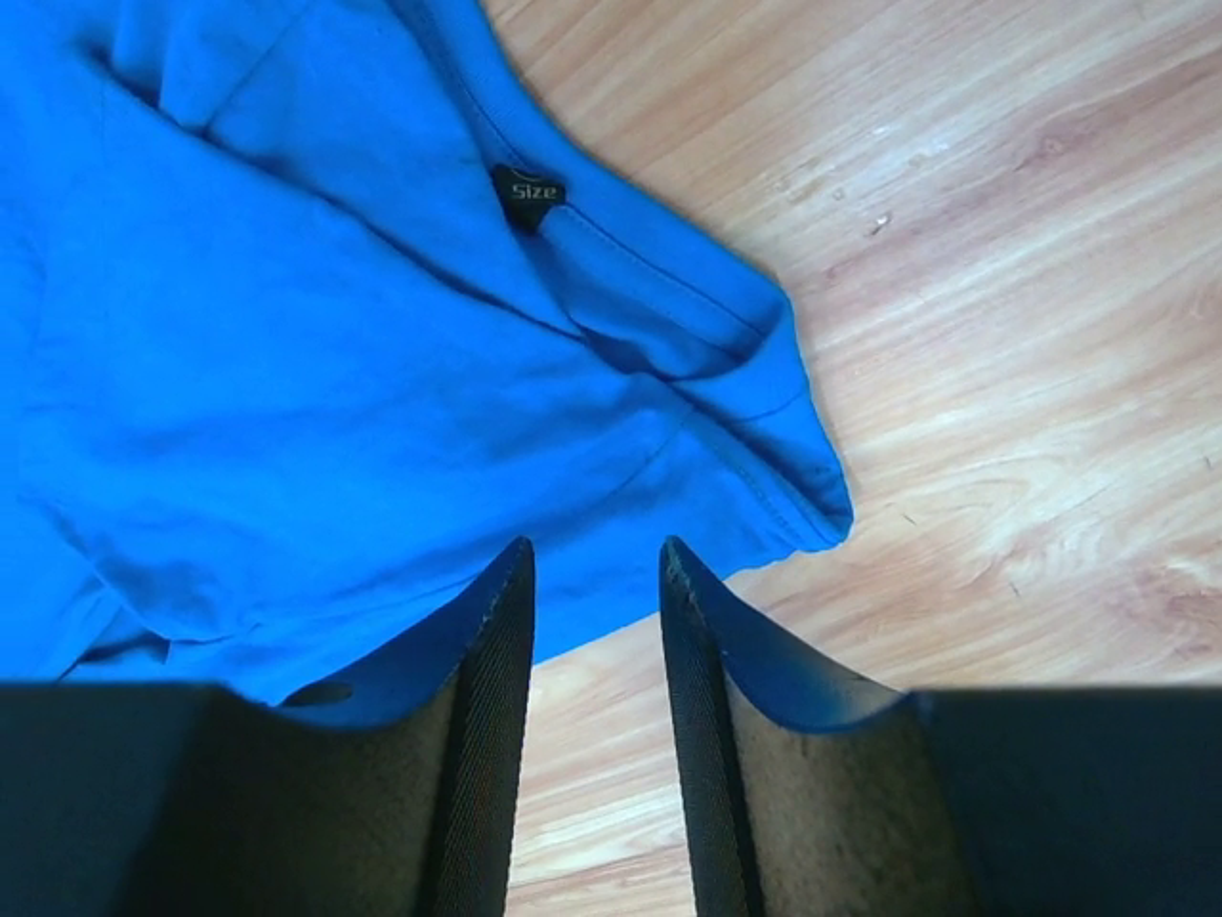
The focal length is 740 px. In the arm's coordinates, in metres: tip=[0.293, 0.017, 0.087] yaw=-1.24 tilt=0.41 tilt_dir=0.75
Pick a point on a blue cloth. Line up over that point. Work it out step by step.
Blue cloth: at (298, 383)
Where the gripper would land: (640, 419)
Error right in the picture ≈ -0.102 m
Error up in the picture ≈ 0.004 m
Picture right, in the arm's axes = (cos(yaw), sin(yaw)) = (cos(-1.24), sin(-1.24)) = (0.325, -0.946)
Picture up, in the arm's axes = (-sin(yaw), cos(yaw)) = (0.946, 0.325)
Move = error right × picture right + error up × picture up = -0.102 × (0.325, -0.946) + 0.004 × (0.946, 0.325) = (-0.029, 0.098) m
New position = tip + move = (0.293, 0.017) + (-0.029, 0.098) = (0.264, 0.115) m
Length of the move = √((-0.029)² + 0.098²) = 0.102 m
Lined up before moving (within 0.02 m)? 0.102 ≥ 0.02, so no
